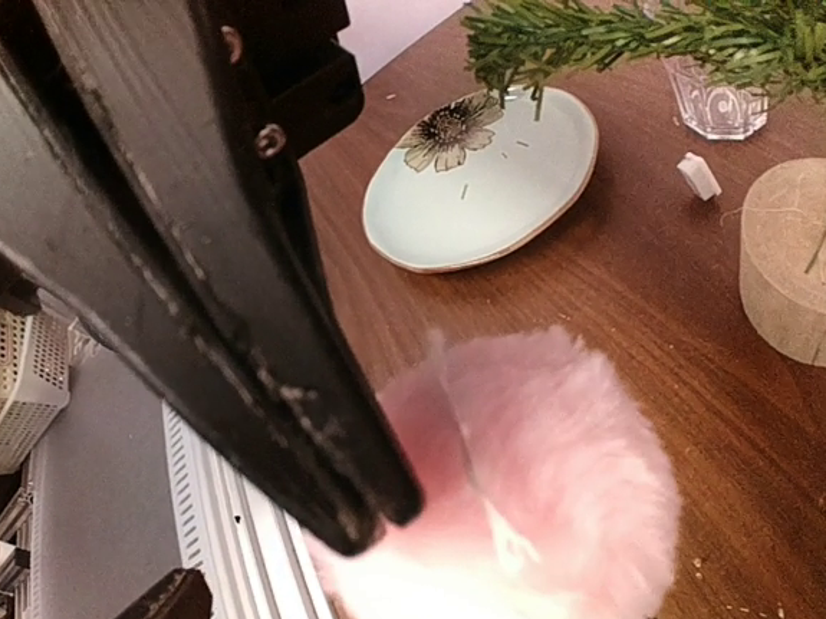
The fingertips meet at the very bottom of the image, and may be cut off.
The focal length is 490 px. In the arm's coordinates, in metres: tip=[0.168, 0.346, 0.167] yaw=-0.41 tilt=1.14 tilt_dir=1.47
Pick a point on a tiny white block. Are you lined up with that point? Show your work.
Tiny white block: pixel (700, 178)
Going straight down, the gripper lands at: (562, 614)
Error right in the picture ≈ 0.146 m
Error up in the picture ≈ 0.201 m
Picture right, in the arm's axes = (cos(yaw), sin(yaw)) = (cos(-0.41), sin(-0.41)) = (0.917, -0.399)
Picture up, in the arm's axes = (-sin(yaw), cos(yaw)) = (0.399, 0.917)
Move = error right * picture right + error up * picture up = 0.146 * (0.917, -0.399) + 0.201 * (0.399, 0.917) = (0.214, 0.126) m
Target = tip + move = (0.168, 0.346) + (0.214, 0.126) = (0.382, 0.472) m
Distance to move = sqrt(0.214^2 + 0.126^2) = 0.248 m
Lined up (within 0.02 m)? 0.248 >= 0.02, so no
